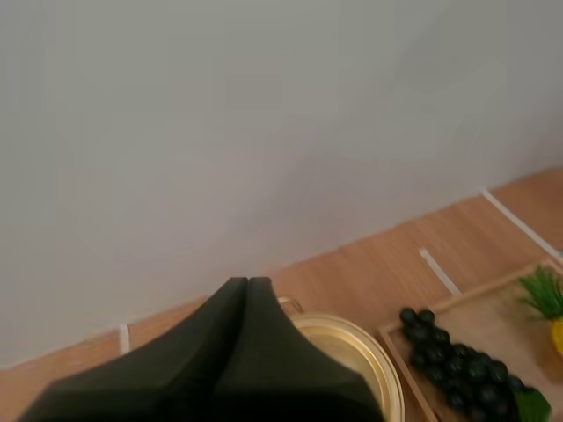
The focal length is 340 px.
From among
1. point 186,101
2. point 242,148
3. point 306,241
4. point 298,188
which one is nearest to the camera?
point 186,101

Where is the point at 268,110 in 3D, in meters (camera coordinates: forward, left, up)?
(0.331, 0.018, 0.097)

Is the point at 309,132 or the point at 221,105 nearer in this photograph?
the point at 221,105

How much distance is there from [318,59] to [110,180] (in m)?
0.23

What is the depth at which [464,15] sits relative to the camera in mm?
336

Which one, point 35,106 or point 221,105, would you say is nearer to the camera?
point 35,106

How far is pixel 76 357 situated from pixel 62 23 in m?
0.43

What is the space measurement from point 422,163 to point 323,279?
0.22 metres

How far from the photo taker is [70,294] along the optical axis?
0.41 m

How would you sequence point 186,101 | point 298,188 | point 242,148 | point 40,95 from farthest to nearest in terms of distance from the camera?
1. point 298,188
2. point 242,148
3. point 186,101
4. point 40,95

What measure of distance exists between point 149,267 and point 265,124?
0.772ft

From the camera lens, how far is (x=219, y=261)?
1.539 ft

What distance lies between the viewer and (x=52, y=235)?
0.34 meters

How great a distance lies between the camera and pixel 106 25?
9.24 inches

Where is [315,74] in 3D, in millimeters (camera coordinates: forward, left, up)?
(322, -26, 128)

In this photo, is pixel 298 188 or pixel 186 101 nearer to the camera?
pixel 186 101

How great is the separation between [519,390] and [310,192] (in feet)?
0.99

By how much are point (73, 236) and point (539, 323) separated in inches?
21.82

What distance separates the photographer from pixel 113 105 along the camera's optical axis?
0.27 meters

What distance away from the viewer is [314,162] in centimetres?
40.3

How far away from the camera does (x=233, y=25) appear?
26.5 centimetres

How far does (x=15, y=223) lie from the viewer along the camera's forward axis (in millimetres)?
321

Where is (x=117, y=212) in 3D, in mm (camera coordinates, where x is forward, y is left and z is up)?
(353, 177, -2)
